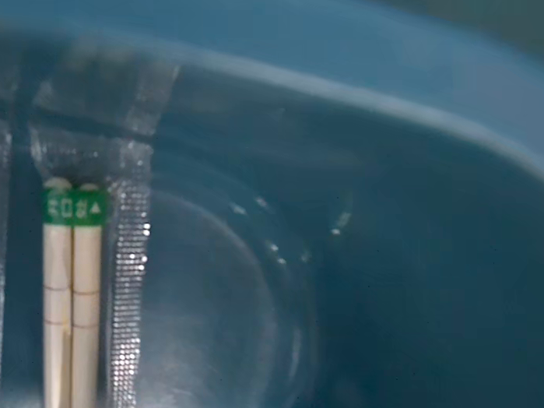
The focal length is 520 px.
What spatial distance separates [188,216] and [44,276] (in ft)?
0.100

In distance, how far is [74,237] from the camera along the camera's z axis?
89mm

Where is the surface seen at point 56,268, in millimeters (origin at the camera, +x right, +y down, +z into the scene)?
(-39, 11, 89)

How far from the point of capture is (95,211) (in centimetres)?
9.0

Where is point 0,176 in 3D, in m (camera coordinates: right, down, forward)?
(-0.049, -0.005, 0.087)

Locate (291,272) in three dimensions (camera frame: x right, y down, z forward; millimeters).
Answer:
(3, 13, 115)

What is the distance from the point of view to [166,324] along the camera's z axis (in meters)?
0.107

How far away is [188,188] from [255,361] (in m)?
0.041

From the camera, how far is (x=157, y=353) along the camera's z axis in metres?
0.107

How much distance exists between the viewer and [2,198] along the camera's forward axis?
0.088m

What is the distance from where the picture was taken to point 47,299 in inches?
3.54

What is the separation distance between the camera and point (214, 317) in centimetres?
11.2

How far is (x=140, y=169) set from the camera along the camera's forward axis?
9.7cm

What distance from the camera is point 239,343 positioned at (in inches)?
4.58

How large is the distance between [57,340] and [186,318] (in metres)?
0.029
